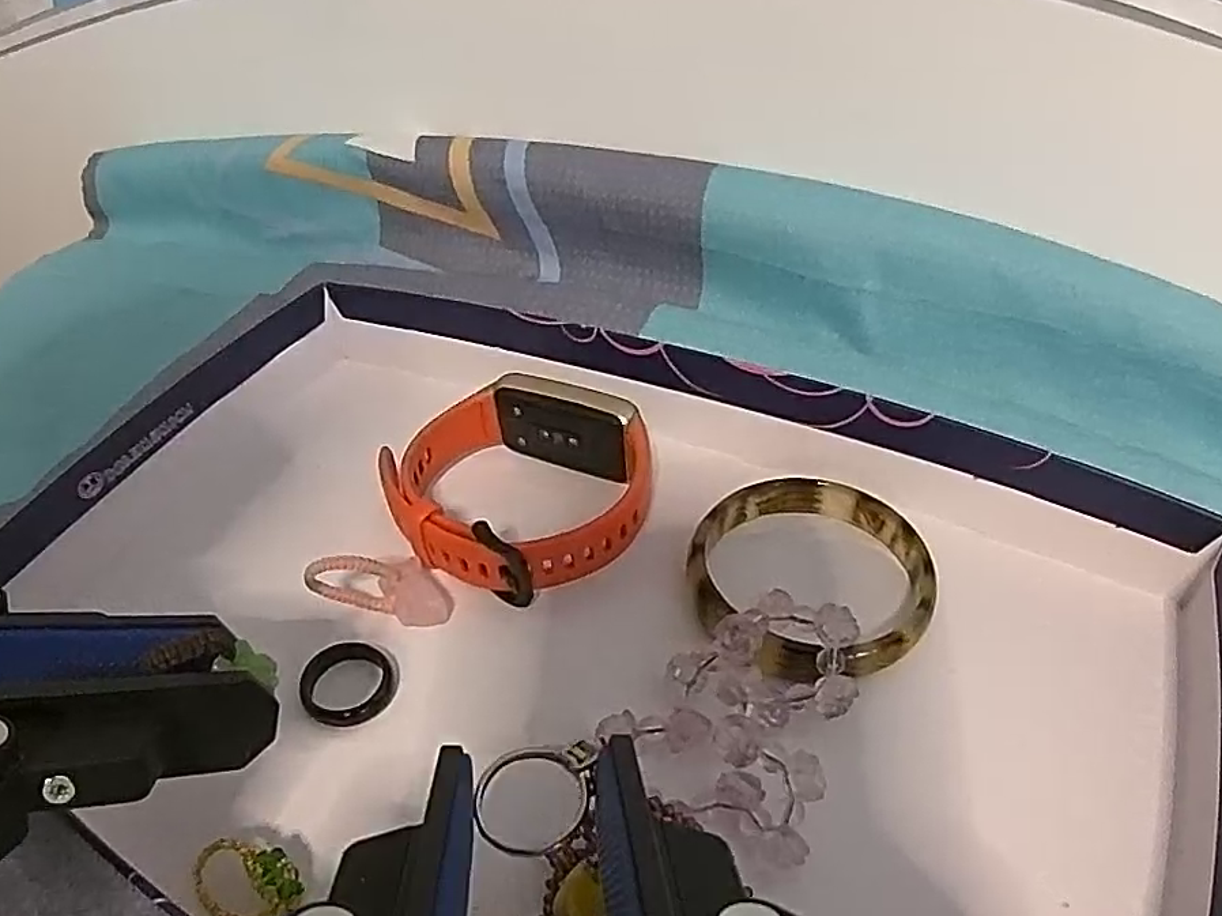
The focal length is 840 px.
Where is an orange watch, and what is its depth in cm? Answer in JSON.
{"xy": [542, 418], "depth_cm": 22.7}
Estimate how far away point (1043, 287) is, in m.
0.239
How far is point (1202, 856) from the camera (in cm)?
12.0
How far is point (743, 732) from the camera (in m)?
0.166
